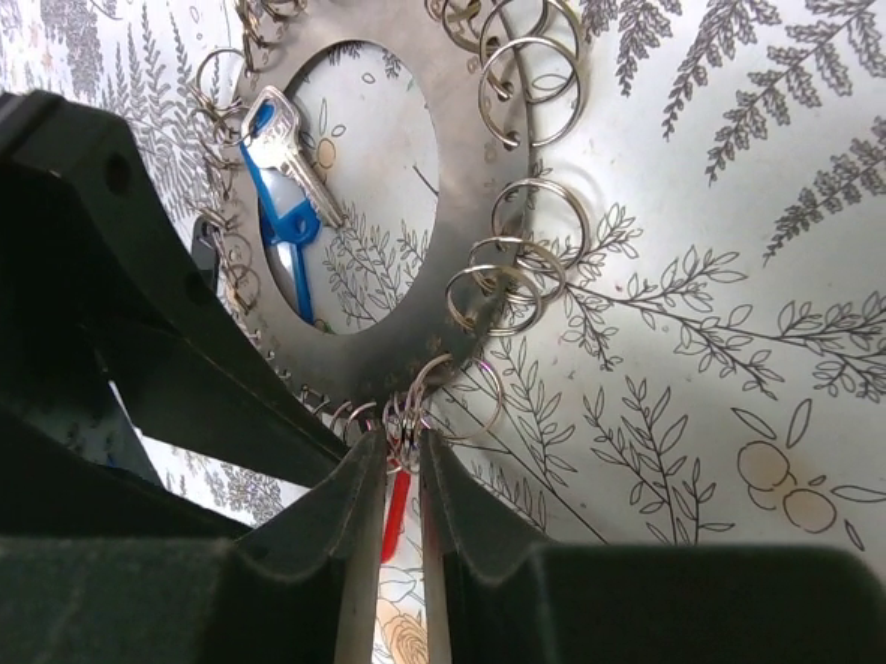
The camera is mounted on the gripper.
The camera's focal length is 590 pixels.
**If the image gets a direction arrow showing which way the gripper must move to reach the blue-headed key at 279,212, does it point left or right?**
left

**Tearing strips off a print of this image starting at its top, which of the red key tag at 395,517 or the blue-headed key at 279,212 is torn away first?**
the blue-headed key

